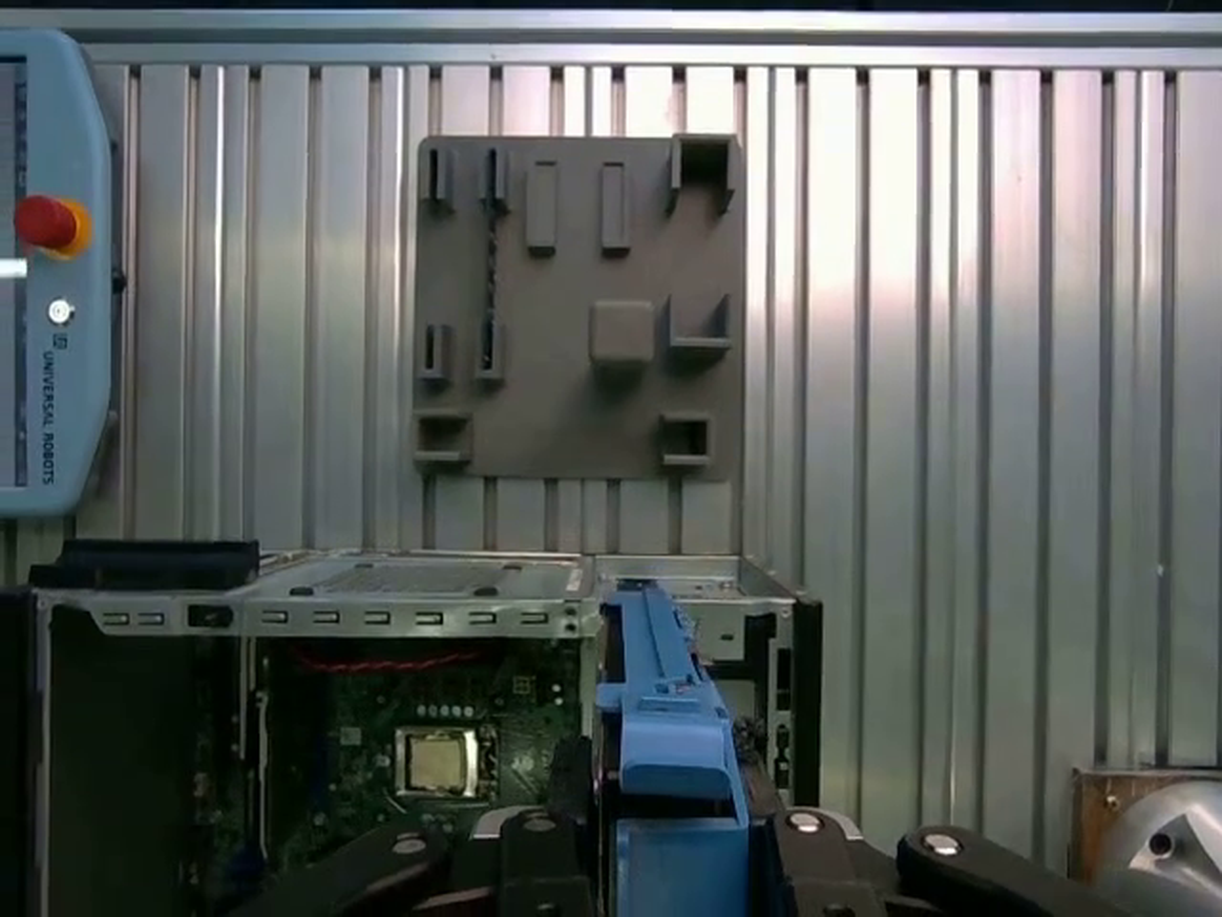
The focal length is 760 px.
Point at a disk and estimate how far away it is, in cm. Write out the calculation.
Location: (659, 717)
Opposite edges: (603, 750), (735, 746)
Size in the image = sqrt((735 - 603)^2 + (750 - 746)^2) = 132 px
True size: about 2.4 cm
Distance = focal length * true size / size in the image = 760 * 2.4 / 132 = 13.8 cm
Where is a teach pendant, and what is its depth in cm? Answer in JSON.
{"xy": [48, 268], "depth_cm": 45.0}
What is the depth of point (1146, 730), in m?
0.484
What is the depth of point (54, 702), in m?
0.329
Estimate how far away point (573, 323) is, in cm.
48.2
